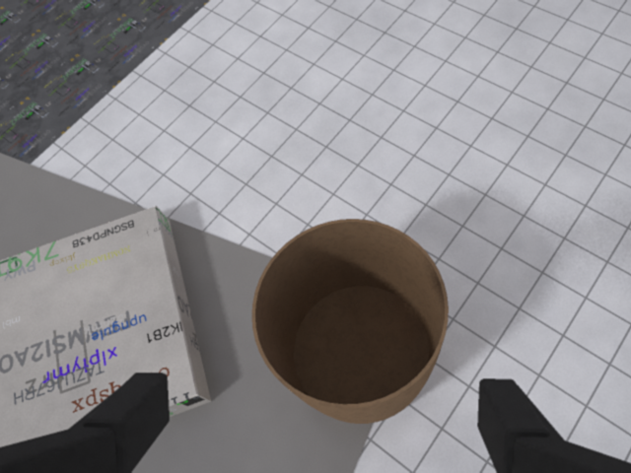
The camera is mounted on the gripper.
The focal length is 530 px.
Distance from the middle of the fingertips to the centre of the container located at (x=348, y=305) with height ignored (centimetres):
5 centimetres
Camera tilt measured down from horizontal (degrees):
63 degrees
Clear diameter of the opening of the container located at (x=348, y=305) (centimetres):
8 centimetres
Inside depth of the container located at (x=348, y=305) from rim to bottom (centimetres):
8 centimetres
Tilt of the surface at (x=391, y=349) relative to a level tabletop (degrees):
0 degrees
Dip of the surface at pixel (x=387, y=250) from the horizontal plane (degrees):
89 degrees
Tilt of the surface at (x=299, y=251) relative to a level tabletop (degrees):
89 degrees
